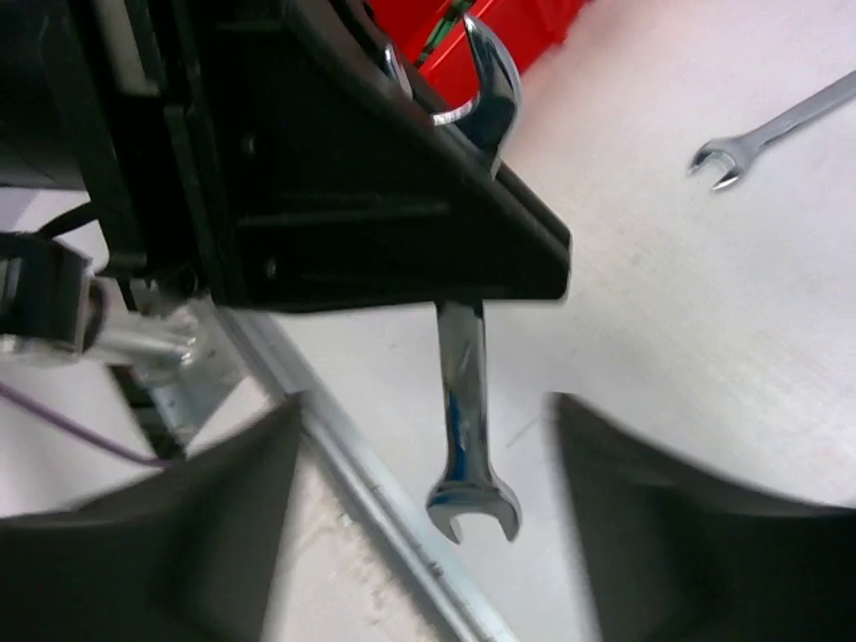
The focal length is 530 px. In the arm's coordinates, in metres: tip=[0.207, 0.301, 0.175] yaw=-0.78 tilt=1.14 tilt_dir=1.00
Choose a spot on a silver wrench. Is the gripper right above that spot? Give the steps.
Silver wrench: pixel (468, 487)
Where the gripper would land: (561, 434)
Error right in the picture: about 0.008 m (as if seen from straight overhead; perspective puts the point's pixel left of the landing spot)
Error up in the picture: about -0.022 m
Picture right, in the arm's axes = (cos(yaw), sin(yaw)) = (cos(-0.78), sin(-0.78)) = (0.711, -0.703)
Picture up, in the arm's axes = (-sin(yaw), cos(yaw)) = (0.703, 0.711)
Move = error right * picture right + error up * picture up = 0.008 * (0.711, -0.703) + (-0.022) * (0.703, 0.711) = (-0.010, -0.021) m
New position = tip + move = (0.207, 0.301) + (-0.010, -0.021) = (0.197, 0.280) m
Distance to move = sqrt((-0.010)^2 + (-0.021)^2) = 0.023 m
Lined up (within 0.02 m)? 0.023 >= 0.02, so no
